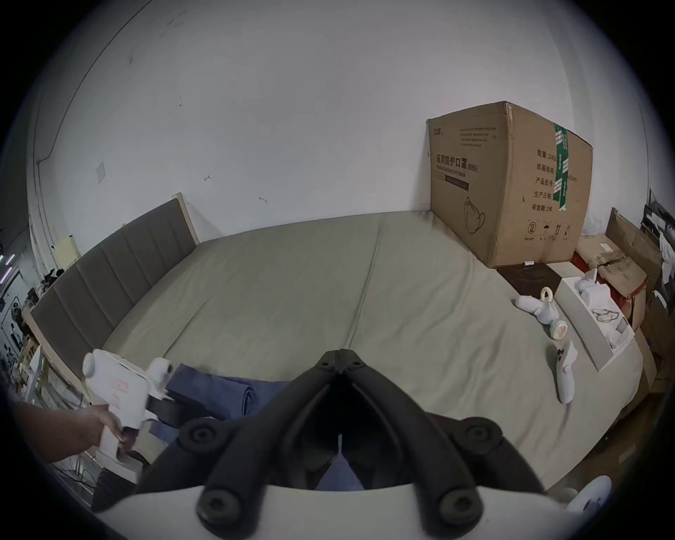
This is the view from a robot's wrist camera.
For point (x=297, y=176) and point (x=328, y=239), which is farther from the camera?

Point (x=297, y=176).

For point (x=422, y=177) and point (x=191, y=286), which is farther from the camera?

Point (x=422, y=177).

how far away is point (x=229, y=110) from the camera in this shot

74.7 centimetres.

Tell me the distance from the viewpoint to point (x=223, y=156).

89.7 centimetres.

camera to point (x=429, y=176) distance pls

92.8 centimetres.

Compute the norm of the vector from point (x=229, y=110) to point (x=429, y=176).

115.8 centimetres.

